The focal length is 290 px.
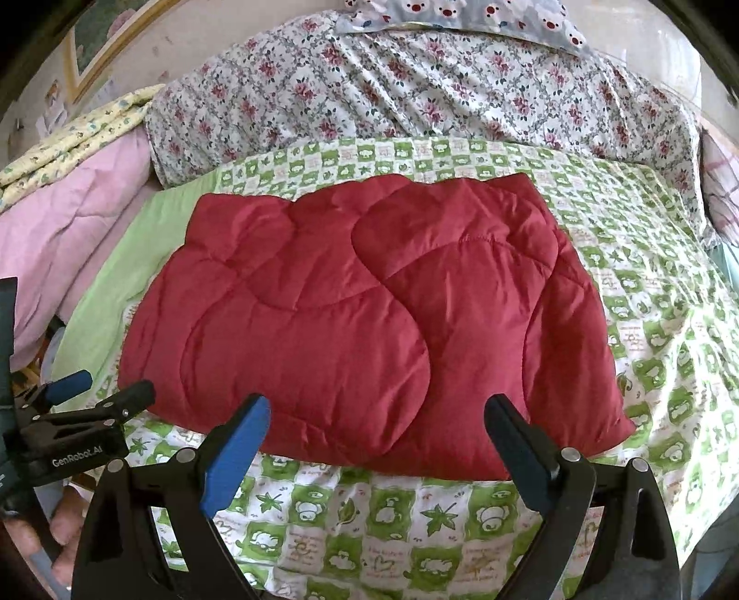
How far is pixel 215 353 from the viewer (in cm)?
19.4

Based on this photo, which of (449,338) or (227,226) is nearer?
(449,338)

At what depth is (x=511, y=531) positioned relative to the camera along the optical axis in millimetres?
141

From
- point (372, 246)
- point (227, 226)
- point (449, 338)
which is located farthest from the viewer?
point (227, 226)

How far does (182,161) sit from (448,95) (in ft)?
2.349

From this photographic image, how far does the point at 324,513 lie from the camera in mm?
204

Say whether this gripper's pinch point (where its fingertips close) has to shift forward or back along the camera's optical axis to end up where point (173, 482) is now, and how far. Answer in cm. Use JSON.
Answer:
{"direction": "back", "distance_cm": 7.7}

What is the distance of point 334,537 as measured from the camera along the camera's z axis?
189 millimetres

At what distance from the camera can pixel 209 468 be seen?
6.1 cm

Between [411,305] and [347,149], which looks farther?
[347,149]

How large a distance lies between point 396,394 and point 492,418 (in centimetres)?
7.5

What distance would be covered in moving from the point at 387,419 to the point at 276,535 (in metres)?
0.176

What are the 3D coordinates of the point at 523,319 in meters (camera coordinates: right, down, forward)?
(0.103, 0.002, 0.178)

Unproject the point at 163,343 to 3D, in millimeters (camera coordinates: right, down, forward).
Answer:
(-204, 26, 219)

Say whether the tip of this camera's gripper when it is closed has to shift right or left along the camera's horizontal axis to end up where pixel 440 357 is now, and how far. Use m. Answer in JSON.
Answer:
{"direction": "right", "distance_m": 0.039}

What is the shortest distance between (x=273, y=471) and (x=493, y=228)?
296 mm

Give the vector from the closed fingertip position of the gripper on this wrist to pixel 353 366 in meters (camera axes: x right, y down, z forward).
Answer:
(-0.014, -0.006, 0.042)

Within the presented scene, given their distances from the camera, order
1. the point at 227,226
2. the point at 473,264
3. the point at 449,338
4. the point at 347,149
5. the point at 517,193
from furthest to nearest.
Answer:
the point at 347,149 → the point at 227,226 → the point at 517,193 → the point at 473,264 → the point at 449,338

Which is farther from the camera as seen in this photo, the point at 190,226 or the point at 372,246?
the point at 190,226

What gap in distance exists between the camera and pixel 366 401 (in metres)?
0.163

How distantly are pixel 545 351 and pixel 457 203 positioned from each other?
5.86 inches

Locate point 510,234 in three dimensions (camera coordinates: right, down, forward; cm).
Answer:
(12.0, -7.2, 22.5)

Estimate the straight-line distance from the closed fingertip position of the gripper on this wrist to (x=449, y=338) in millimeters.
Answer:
67

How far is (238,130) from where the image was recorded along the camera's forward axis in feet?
1.745

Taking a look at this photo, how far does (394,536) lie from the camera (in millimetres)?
169

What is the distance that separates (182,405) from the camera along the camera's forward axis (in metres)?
0.197

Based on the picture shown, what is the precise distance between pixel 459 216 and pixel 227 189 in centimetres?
62.6
